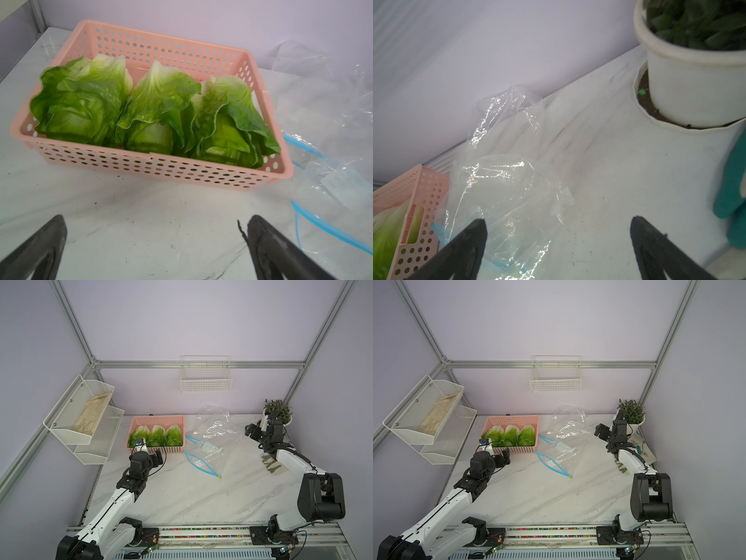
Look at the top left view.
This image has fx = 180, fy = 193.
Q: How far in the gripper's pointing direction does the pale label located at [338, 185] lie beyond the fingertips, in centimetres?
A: Approximately 17.2 cm
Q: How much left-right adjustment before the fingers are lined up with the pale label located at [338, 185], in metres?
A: 0.308 m to the right
